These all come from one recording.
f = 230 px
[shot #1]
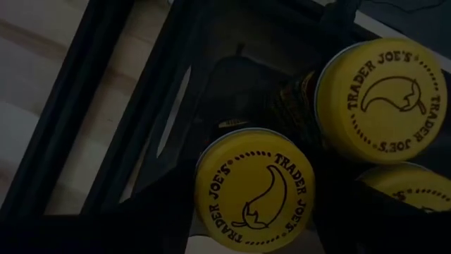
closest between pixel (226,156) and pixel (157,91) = pixel (226,156)
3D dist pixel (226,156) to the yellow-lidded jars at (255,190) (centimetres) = 1.7
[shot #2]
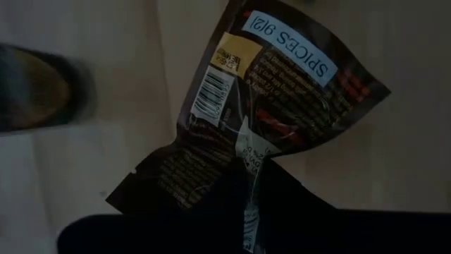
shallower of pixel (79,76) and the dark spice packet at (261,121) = dark spice packet at (261,121)
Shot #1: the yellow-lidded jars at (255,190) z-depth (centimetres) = 8.6
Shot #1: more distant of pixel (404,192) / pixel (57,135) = pixel (57,135)
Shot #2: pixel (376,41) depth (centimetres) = 13.5
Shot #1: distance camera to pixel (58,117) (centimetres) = 17.5
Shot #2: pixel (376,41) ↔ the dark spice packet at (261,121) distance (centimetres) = 9.9
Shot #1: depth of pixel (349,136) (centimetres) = 8.3
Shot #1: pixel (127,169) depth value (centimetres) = 18.9
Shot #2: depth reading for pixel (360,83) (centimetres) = 8.6
